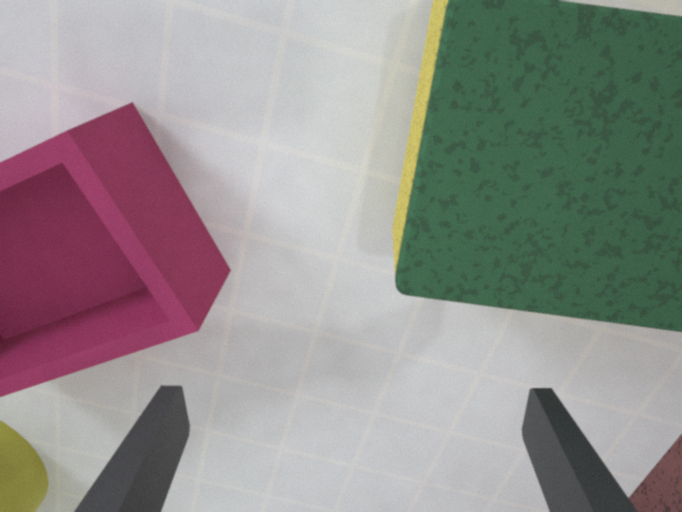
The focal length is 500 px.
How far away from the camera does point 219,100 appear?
0.150m

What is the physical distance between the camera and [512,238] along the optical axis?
0.402 ft

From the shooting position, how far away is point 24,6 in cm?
14.1

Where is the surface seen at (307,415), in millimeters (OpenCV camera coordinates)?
(-14, 66, 206)

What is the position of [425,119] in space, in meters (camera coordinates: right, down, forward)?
(0.019, -0.031, 0.114)

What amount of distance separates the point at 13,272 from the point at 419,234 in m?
0.148

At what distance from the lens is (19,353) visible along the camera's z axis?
0.173 metres

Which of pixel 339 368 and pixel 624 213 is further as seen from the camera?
pixel 339 368

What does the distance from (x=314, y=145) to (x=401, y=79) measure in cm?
3.2

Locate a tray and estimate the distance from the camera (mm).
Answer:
(80, 264), 176 mm

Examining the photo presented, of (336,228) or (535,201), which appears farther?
(336,228)

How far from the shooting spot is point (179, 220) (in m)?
0.155

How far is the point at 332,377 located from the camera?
0.643ft

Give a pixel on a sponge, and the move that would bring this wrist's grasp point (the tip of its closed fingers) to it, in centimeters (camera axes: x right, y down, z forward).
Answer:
(546, 162), offset (4.3, -5.9, -1.1)

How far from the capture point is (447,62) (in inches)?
4.14

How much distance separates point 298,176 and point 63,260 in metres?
0.090

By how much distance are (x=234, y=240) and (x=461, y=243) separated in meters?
0.081

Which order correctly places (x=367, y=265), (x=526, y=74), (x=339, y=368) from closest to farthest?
(x=526, y=74) → (x=367, y=265) → (x=339, y=368)

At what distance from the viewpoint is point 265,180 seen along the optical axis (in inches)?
6.31
